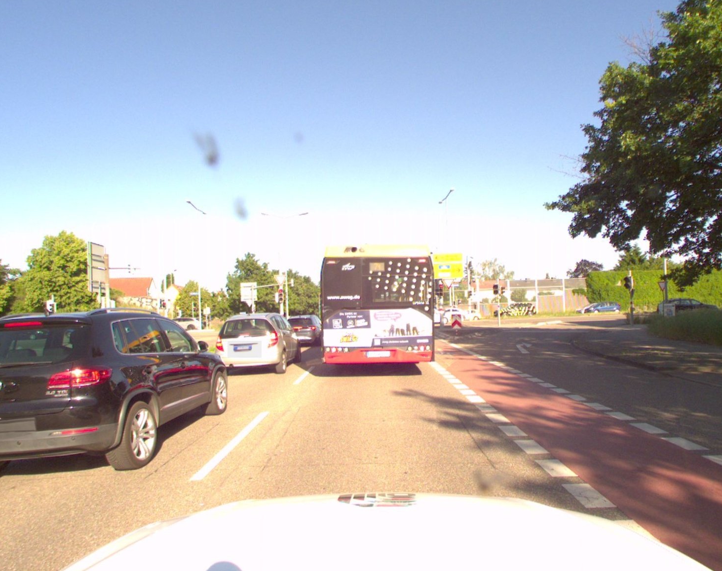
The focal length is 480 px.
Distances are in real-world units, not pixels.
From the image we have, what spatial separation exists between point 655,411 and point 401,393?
4.05 metres

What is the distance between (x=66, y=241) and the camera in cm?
5988

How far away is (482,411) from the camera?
7053 millimetres

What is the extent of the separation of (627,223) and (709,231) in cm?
315

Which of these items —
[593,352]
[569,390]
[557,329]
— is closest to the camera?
[569,390]

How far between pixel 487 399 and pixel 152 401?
5236mm

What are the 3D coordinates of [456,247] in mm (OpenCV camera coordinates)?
(6499, -2490, 32252)

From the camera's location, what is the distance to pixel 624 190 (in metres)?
13.7

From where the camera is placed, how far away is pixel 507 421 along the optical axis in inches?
252

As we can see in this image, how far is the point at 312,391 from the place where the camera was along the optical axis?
915 centimetres

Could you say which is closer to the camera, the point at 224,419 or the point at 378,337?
the point at 224,419

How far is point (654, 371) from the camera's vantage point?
36.4 ft

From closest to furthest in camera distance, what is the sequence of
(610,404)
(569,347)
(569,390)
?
(610,404) → (569,390) → (569,347)

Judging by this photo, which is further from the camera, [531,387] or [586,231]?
[586,231]

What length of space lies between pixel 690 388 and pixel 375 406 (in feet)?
20.0

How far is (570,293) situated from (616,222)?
2147 inches

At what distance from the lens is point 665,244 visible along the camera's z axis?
17.7 m

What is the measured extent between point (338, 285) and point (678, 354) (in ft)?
30.7

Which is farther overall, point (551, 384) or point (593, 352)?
point (593, 352)

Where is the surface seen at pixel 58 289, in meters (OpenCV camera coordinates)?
(-35.79, 0.54, 57.54)

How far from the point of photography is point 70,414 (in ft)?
14.1

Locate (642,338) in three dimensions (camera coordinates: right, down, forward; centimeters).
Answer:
(1117, 208, 1865)

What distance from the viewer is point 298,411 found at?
289 inches
